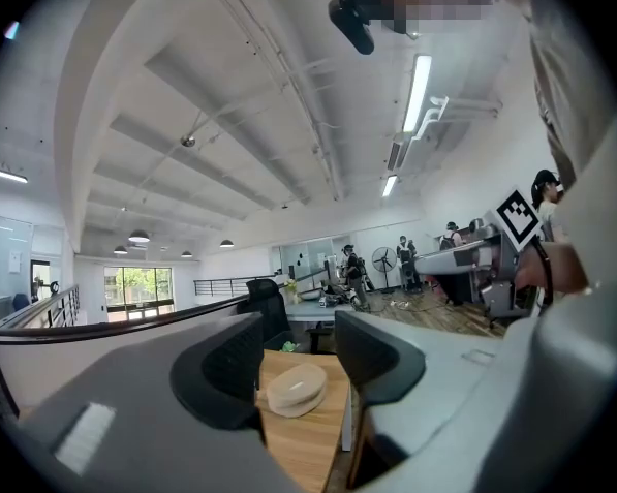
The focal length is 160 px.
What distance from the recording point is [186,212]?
4.719 metres

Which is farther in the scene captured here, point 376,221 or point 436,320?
point 376,221

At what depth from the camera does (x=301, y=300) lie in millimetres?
2032

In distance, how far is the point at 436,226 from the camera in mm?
4261

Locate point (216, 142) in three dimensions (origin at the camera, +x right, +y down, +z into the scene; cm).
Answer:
(-186.5, -212.7, 250.1)

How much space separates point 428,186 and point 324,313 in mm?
5384

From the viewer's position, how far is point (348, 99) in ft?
6.082

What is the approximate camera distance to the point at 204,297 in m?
6.308

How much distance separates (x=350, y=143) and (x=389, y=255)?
368.3 centimetres

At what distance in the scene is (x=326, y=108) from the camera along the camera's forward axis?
201.8cm

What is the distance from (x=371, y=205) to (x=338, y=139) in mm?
3145

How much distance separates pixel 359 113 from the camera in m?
2.122

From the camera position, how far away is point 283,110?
2.038 meters

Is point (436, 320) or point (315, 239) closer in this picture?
point (436, 320)

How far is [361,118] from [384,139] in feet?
2.847

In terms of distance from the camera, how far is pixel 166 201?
12.180 ft

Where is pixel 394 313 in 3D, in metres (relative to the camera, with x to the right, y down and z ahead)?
(1.806, 1.423, 2.943)

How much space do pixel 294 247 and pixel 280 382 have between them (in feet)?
18.585

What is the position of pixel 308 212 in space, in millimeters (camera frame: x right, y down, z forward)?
(3, -1319, 5910)

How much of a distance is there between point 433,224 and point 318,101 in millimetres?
5004

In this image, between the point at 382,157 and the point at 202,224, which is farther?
the point at 202,224

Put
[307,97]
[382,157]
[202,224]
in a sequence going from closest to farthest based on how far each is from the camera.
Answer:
[307,97]
[382,157]
[202,224]

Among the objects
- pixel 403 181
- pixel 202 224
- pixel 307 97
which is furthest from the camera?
pixel 202 224
